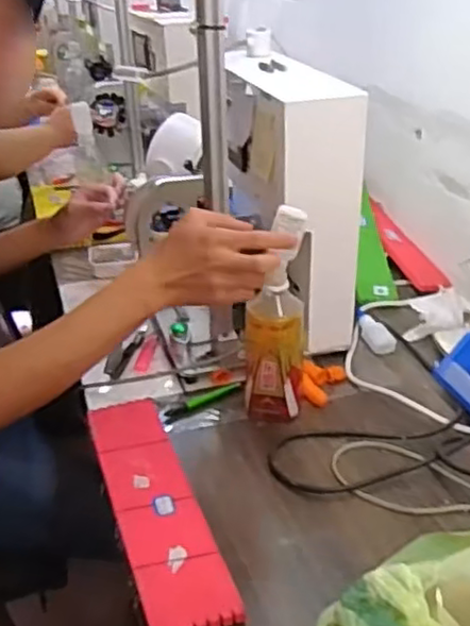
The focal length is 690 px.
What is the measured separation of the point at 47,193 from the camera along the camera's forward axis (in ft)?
5.108

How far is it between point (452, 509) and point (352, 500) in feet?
0.329

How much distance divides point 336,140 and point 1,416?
18.66 inches

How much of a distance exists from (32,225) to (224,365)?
408 millimetres

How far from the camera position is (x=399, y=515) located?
26.51 inches

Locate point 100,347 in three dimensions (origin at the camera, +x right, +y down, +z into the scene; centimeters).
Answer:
(-13.7, 3.8, 71.8)

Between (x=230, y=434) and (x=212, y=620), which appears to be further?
(x=230, y=434)

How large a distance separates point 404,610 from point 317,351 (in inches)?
19.61

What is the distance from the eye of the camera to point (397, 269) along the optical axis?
1.159m

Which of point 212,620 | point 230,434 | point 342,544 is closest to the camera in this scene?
point 212,620

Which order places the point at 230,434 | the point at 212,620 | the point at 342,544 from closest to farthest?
the point at 212,620 < the point at 342,544 < the point at 230,434

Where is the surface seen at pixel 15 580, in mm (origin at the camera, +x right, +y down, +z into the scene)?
(-287, 354, 893)

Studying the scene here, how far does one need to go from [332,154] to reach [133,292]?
0.940 ft

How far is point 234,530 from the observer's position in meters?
0.662

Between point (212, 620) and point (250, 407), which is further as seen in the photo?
point (250, 407)

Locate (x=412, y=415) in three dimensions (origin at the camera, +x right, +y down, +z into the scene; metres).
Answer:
(0.220, 0.128, 0.841)

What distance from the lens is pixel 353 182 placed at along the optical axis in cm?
83.2

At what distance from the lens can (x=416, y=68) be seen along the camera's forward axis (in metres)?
1.142

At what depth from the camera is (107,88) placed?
167.5cm

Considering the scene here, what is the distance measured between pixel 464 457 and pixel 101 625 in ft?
2.076

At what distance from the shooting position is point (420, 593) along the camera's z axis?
45.3 cm

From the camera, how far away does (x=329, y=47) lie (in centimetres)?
140.8
